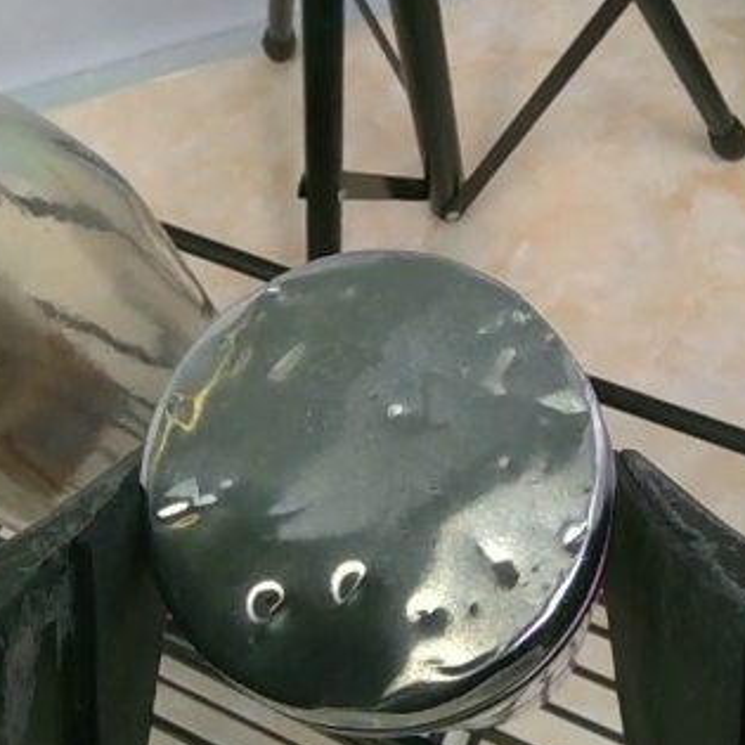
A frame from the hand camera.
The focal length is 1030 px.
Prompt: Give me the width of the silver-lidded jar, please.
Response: around 56 millimetres

